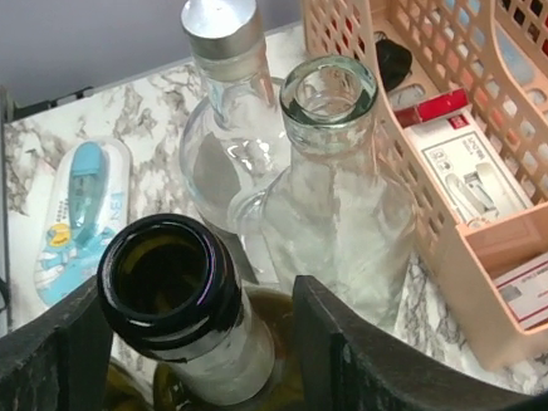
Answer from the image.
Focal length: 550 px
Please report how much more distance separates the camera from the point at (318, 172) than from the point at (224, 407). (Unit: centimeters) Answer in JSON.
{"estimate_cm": 4.1}
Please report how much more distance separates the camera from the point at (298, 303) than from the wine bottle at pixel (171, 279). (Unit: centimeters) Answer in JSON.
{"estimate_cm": 2.2}
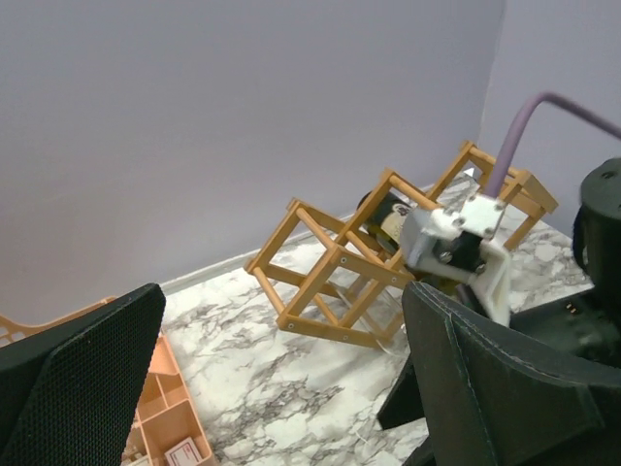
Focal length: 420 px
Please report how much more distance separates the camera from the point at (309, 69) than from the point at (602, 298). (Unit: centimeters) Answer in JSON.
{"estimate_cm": 48.7}
